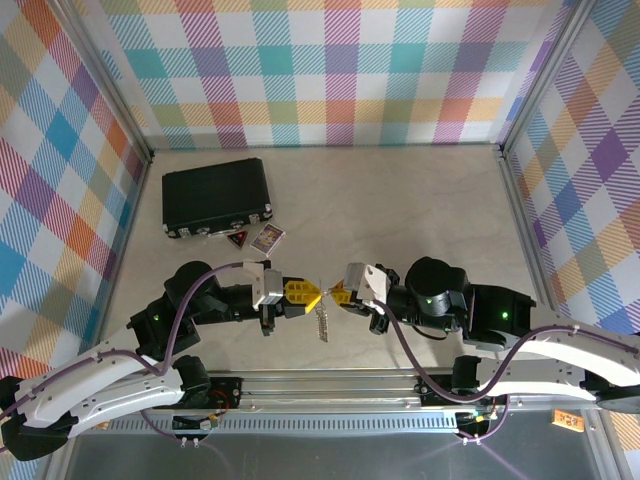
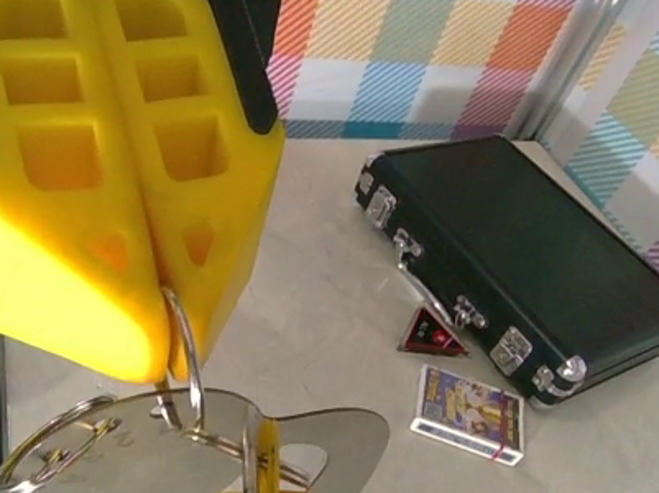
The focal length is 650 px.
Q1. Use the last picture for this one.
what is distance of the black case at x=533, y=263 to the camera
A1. About 59.1 centimetres.

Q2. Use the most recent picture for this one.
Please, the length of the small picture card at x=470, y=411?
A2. I make the small picture card at x=470, y=411 about 8.9 centimetres.

